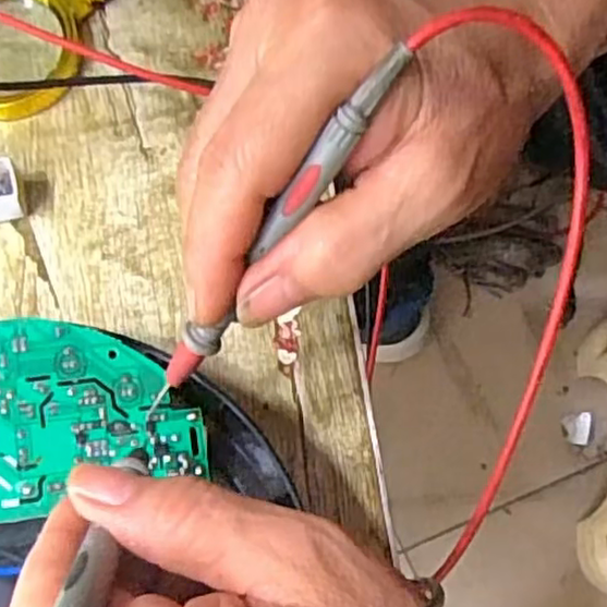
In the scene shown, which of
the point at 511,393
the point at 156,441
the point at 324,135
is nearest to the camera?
the point at 324,135

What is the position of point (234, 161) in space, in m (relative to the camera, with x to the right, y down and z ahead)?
(-0.019, -0.037, 0.202)

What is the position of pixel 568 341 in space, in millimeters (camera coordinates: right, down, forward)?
(291, 45, 846)

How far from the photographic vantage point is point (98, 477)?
182 mm

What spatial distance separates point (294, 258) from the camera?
0.214 metres

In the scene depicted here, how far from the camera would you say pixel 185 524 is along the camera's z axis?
169mm

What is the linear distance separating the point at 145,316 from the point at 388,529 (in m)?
0.137

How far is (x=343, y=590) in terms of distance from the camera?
0.519 ft

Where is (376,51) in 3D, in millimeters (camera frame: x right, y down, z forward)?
(18, -62, 197)

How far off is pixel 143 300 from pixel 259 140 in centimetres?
14.1

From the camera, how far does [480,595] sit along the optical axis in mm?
716

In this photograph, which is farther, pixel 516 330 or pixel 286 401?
pixel 516 330

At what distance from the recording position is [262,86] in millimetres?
202

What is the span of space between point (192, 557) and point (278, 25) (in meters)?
0.139

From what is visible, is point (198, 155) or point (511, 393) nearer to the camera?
point (198, 155)

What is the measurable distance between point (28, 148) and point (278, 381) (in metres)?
0.161

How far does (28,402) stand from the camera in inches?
10.30

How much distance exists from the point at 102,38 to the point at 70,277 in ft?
0.406

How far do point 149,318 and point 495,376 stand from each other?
582 millimetres

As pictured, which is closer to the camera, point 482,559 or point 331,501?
point 331,501

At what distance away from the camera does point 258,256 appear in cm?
22.1

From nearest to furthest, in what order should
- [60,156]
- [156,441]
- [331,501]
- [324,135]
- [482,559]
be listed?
[324,135] < [156,441] < [331,501] < [60,156] < [482,559]

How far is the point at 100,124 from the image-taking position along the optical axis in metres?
0.351
